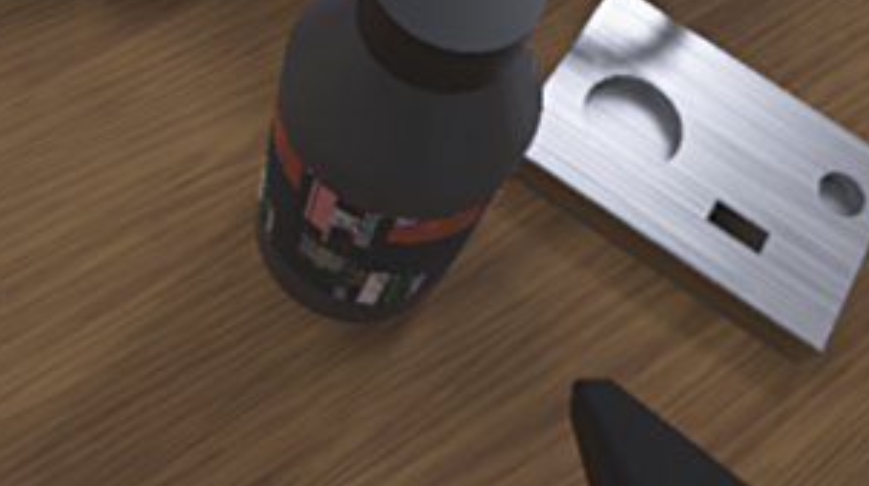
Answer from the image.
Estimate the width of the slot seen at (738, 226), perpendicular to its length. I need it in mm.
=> 8 millimeters
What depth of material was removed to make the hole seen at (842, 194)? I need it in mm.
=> 6 millimeters
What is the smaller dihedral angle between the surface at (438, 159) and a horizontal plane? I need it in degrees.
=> 59 deg
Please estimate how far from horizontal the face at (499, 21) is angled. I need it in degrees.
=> 0 deg
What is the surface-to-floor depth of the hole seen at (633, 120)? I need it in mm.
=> 6 millimeters
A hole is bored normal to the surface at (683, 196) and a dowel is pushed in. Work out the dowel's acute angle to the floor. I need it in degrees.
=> 90 deg
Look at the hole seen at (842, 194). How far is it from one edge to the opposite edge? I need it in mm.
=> 14 millimeters
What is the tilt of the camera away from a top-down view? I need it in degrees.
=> 27 deg
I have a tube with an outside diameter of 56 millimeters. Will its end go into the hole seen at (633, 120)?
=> no
